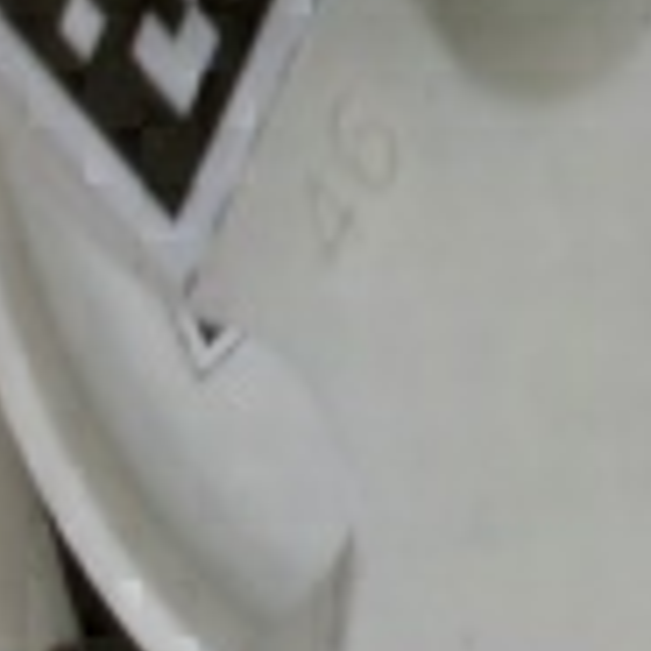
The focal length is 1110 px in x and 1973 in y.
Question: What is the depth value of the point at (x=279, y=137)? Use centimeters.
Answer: Approximately 9.3 cm.

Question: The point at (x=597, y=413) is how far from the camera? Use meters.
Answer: The point at (x=597, y=413) sits about 0.097 m away.

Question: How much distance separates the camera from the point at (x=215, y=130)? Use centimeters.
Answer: Somewhere near 9.4 cm.

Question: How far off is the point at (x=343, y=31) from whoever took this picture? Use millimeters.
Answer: About 91 mm.

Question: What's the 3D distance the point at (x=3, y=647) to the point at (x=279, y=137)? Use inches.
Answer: Roughly 5.8 in.

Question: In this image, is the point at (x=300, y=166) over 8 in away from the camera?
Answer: no

